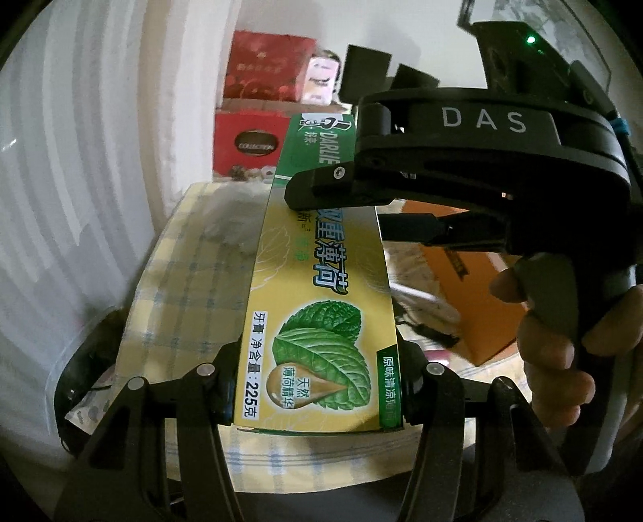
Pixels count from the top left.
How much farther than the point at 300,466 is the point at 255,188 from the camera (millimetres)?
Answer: Roughly 155 millimetres farther from the camera.
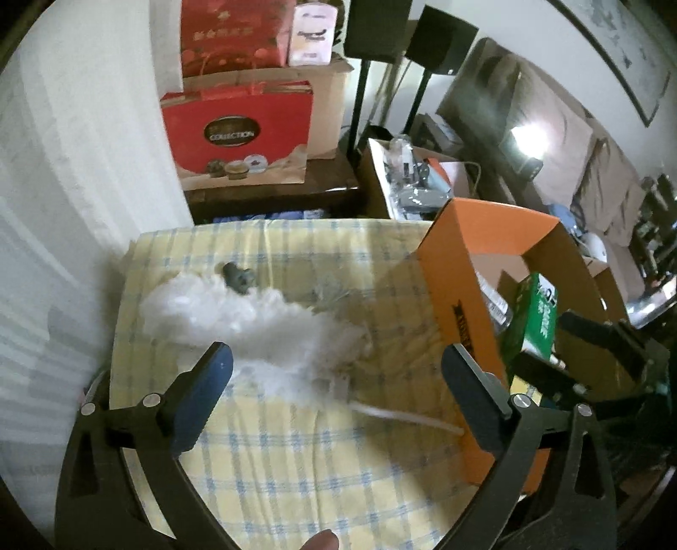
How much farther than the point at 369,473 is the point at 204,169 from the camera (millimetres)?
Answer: Roughly 311 millimetres farther from the camera.
